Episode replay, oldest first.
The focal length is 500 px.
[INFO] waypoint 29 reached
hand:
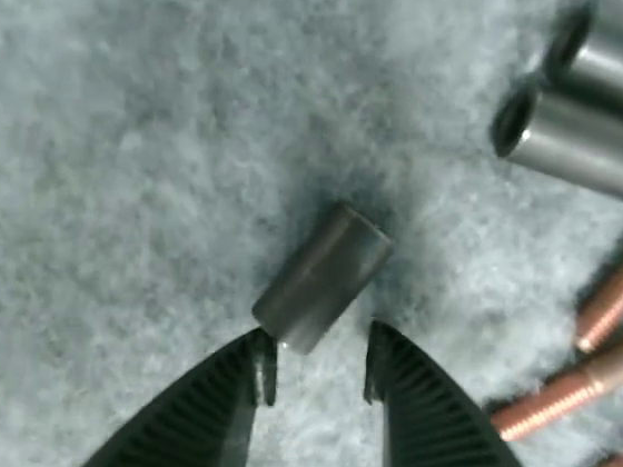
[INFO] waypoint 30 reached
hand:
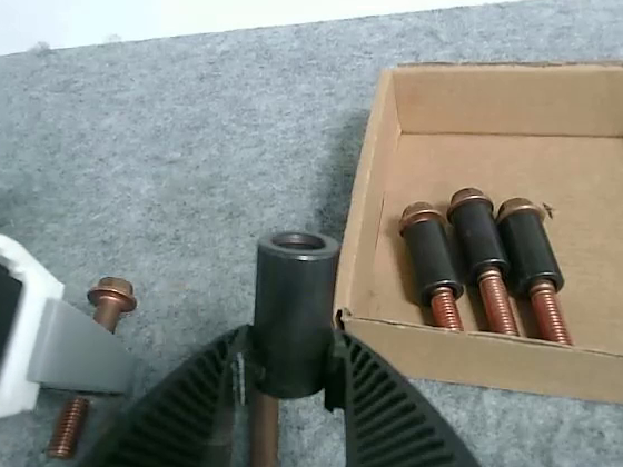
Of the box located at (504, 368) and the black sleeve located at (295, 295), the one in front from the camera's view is the black sleeve.
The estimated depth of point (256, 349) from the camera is 12.5 cm.
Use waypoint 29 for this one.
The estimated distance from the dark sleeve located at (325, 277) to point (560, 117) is 6.1 cm.
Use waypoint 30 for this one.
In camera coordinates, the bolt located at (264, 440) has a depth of 17.0 cm.
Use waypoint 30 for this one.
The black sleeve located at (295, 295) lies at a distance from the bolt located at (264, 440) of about 7.8 cm.
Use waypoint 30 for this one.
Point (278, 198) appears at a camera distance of 26.2 cm.
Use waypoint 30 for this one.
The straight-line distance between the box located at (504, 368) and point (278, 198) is 14.1 cm.
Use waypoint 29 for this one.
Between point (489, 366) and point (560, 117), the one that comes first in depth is point (560, 117).
